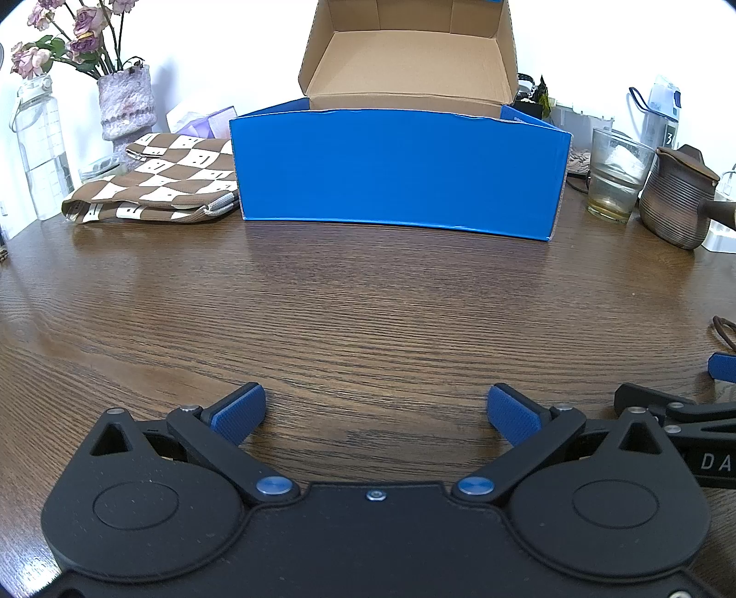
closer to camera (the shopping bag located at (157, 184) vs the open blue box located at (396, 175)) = The open blue box.
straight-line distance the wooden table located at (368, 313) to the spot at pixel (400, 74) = 393 millimetres.
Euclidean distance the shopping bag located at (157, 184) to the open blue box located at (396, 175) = 308 millimetres.
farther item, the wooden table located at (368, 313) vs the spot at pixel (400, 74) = The spot at pixel (400, 74).
